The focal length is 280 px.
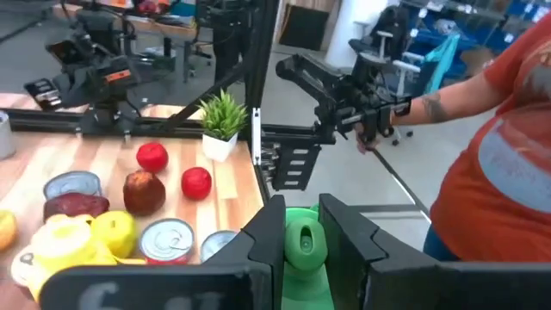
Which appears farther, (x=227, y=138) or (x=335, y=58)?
(x=335, y=58)

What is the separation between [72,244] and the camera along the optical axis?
264 millimetres

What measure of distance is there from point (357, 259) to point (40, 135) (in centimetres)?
82.8

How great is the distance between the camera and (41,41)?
3228 millimetres

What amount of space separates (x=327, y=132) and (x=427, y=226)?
154.3cm

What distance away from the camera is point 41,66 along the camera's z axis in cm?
275.4

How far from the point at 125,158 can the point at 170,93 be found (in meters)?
2.041

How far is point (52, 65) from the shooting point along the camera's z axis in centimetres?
282.6

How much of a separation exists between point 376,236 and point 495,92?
2.468 ft

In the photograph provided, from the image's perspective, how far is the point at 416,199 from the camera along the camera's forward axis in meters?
2.237

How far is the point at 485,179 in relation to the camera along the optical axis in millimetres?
543

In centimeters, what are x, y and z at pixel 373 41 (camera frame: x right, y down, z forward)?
(143.6, -173.8, 415.0)

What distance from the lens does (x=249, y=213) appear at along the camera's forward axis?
590 millimetres

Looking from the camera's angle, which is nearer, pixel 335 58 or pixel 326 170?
pixel 326 170

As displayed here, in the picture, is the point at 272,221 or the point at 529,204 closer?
the point at 272,221

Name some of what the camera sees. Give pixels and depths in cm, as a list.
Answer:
- person (498, 172): 51.9 cm

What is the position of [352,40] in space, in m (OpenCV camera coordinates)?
(1.174, -1.825, 4.330)

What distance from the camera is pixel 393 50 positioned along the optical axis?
395.5 cm
